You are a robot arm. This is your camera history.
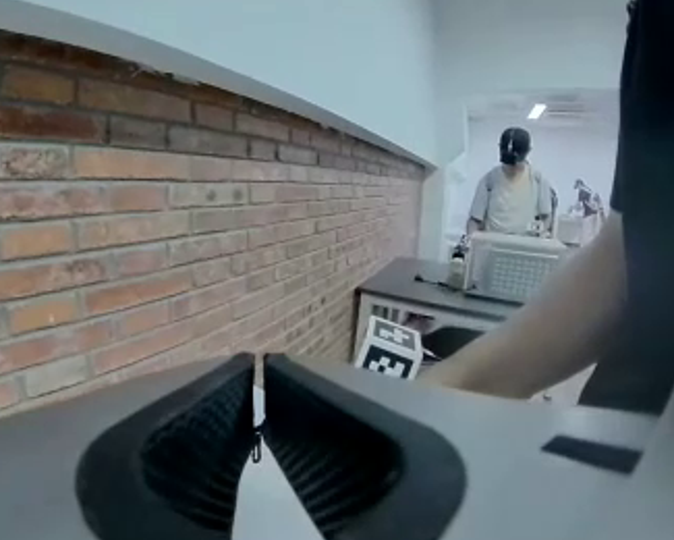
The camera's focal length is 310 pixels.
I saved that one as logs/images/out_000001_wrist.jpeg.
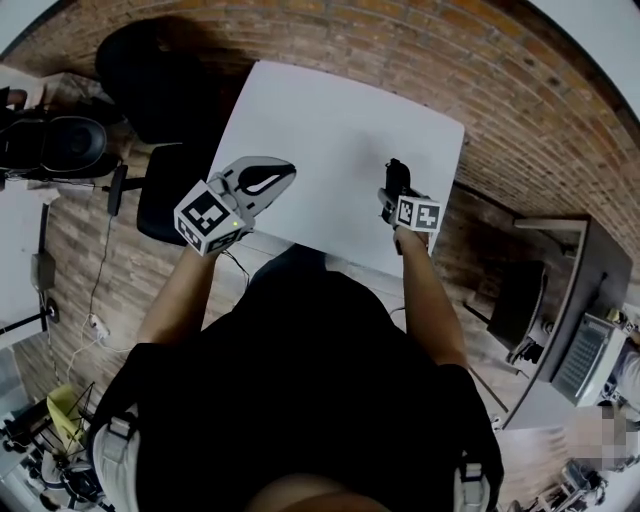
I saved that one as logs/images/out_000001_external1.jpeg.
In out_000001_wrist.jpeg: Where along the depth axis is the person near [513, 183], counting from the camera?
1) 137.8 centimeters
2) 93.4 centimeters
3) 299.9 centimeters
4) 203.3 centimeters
4) 203.3 centimeters
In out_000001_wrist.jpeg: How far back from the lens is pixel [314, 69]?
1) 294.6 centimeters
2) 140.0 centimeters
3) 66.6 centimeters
3) 66.6 centimeters
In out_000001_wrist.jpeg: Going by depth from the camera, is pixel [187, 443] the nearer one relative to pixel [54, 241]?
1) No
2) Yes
2) Yes
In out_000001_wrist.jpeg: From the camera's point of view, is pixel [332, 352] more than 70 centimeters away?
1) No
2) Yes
2) Yes
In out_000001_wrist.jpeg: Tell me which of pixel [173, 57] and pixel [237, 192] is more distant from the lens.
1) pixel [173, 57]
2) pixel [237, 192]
2) pixel [237, 192]
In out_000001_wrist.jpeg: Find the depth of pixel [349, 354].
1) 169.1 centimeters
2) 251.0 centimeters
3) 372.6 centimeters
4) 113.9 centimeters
1) 169.1 centimeters
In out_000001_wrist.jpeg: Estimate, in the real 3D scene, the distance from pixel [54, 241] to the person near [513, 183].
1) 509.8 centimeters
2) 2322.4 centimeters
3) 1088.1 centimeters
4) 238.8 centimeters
4) 238.8 centimeters
